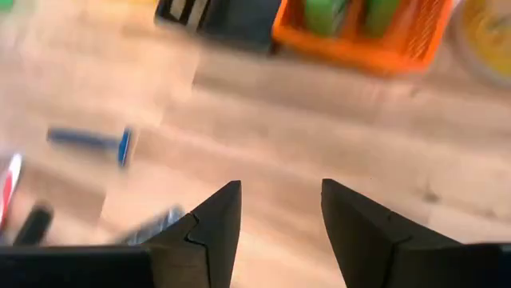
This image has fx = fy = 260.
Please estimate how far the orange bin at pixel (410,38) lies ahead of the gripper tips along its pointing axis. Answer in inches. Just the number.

5.4

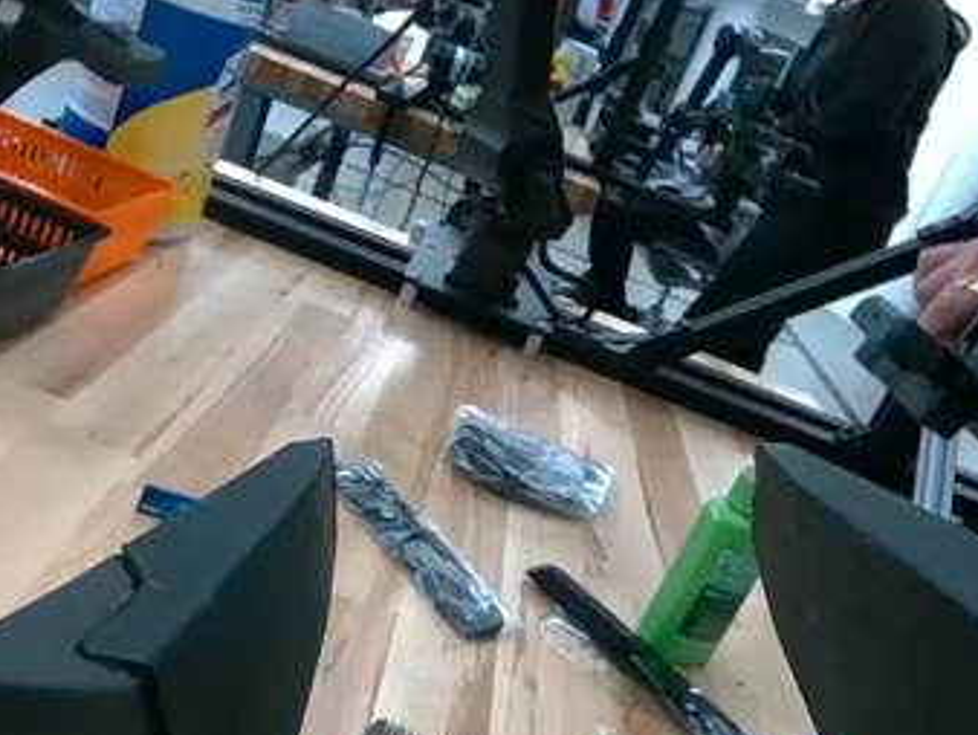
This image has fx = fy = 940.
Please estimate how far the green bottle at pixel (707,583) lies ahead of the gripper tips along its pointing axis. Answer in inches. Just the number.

10.2

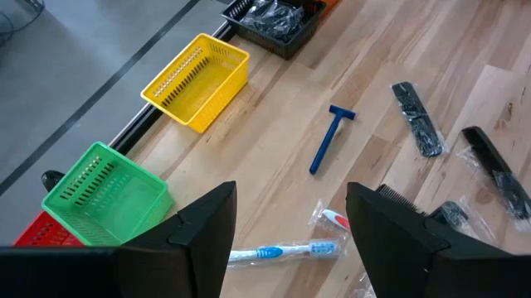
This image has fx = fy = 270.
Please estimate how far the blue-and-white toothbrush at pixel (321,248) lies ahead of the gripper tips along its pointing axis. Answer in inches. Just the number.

6.5

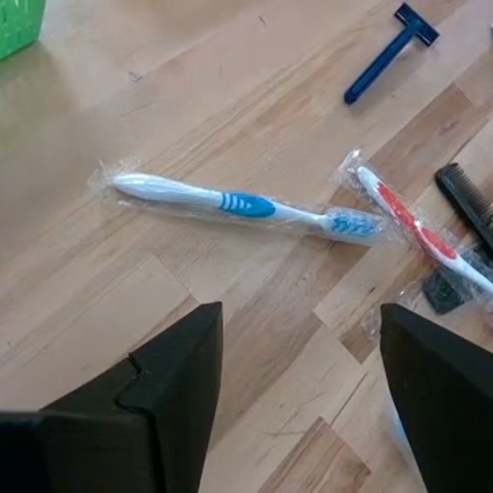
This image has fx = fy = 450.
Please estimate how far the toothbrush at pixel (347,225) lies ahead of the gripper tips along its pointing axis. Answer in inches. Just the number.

6.5

